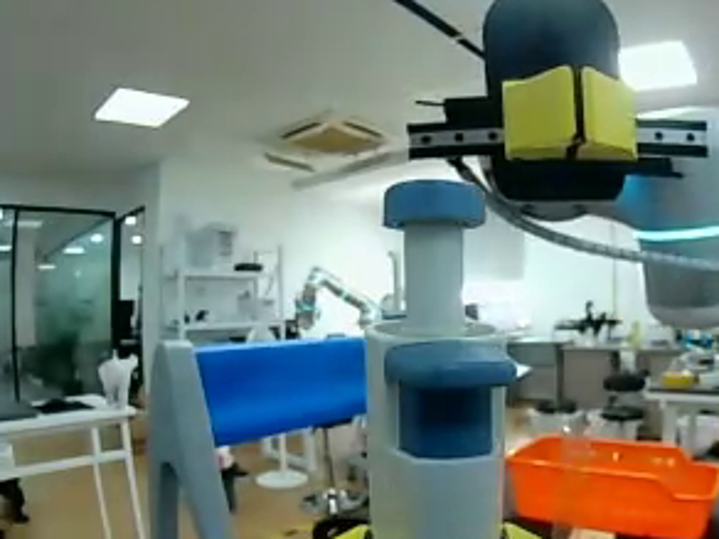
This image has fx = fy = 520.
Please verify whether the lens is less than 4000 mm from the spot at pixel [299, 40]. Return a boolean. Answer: true
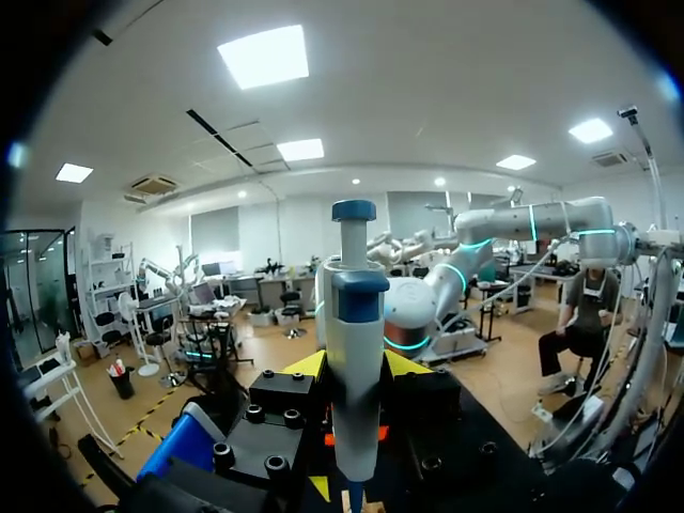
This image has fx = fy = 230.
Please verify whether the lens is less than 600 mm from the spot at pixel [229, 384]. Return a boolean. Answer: false
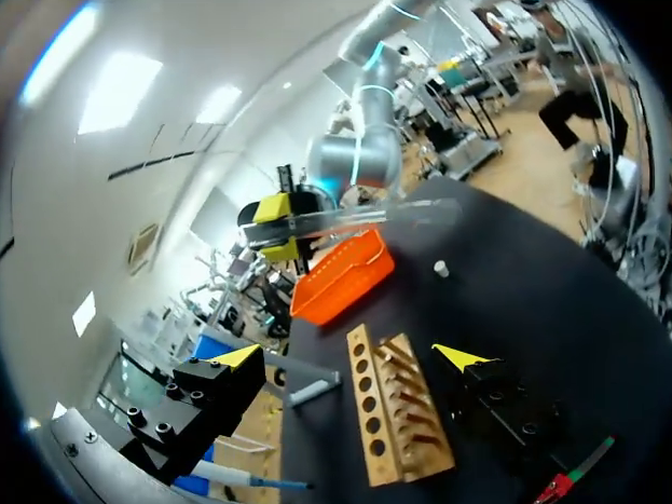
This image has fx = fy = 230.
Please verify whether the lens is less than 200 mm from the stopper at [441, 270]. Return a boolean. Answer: false
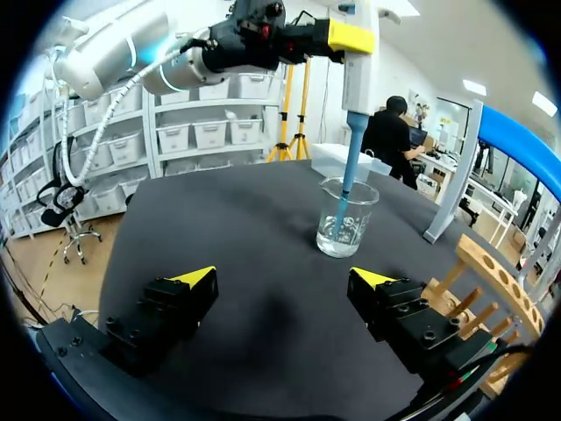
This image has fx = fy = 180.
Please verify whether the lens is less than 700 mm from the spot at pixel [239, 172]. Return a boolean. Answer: true
